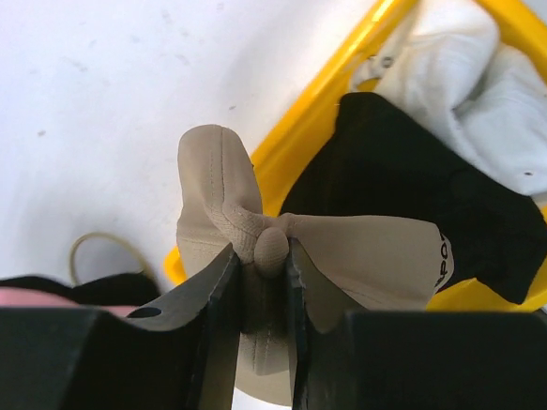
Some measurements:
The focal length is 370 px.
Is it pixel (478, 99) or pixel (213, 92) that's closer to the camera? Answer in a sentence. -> Pixel (478, 99) is nearer.
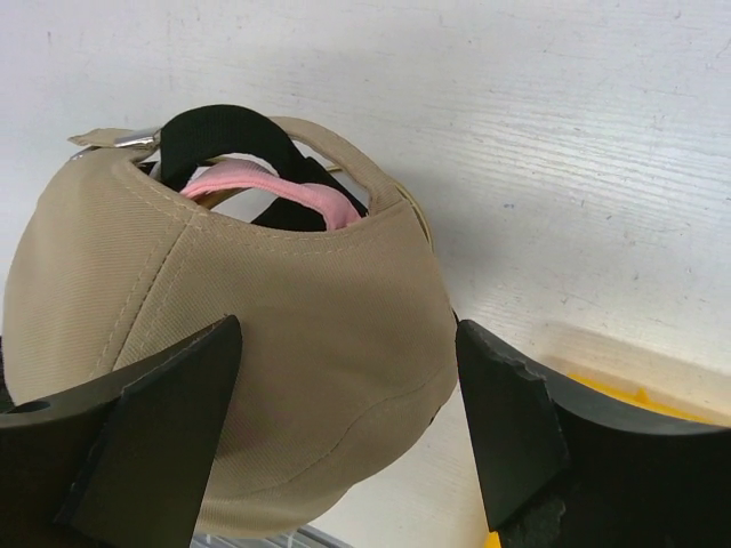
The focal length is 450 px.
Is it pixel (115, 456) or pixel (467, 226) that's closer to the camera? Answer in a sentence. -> Pixel (115, 456) is nearer.
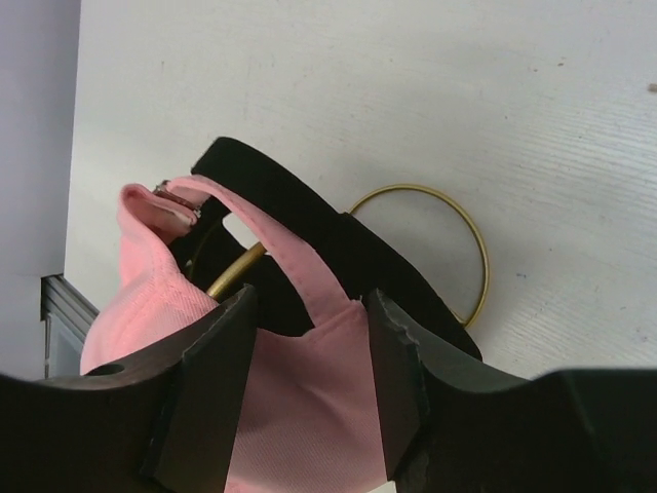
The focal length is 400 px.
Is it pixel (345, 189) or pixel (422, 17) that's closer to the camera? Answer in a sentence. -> Pixel (422, 17) is nearer.
